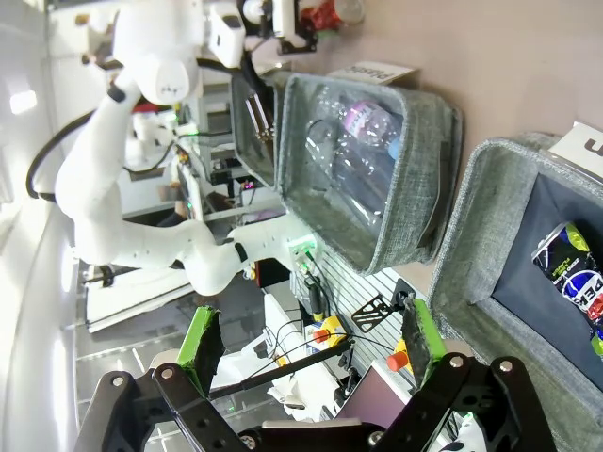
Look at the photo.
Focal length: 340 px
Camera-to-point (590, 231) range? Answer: 239 millimetres
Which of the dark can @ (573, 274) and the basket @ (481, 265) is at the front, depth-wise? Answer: The dark can
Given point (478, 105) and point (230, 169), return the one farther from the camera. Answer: Point (230, 169)
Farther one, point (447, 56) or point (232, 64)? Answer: Point (232, 64)
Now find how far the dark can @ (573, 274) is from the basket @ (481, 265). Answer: 139 millimetres
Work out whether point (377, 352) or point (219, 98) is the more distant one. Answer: Point (219, 98)
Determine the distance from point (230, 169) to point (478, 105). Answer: 2089 millimetres
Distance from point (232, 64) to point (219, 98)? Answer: 2271 millimetres
